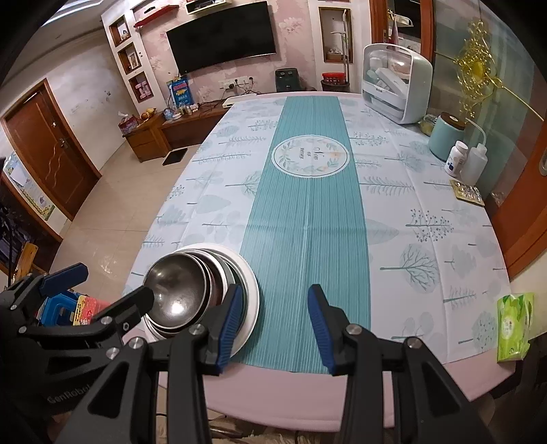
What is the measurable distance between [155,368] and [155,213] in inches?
72.45

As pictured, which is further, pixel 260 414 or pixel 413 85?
pixel 413 85

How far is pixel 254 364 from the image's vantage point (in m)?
0.264

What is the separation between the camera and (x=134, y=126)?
5.937 ft

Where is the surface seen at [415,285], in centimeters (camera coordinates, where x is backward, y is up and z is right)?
(-29.0, -8.5, 23.9)

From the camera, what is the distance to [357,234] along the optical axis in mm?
363

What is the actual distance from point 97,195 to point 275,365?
3.125 m

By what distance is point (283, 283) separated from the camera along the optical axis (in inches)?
13.10

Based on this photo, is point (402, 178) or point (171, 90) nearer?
point (402, 178)

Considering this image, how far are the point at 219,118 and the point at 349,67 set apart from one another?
1.392m

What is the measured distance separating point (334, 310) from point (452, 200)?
20.00 inches

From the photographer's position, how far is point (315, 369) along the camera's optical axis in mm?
249

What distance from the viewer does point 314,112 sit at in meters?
0.667

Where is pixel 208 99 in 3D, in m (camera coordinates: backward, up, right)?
(-1.988, 1.593, -0.773)

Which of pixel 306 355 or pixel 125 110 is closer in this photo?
pixel 306 355

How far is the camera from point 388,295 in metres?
0.291

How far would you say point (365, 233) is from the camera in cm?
36.2
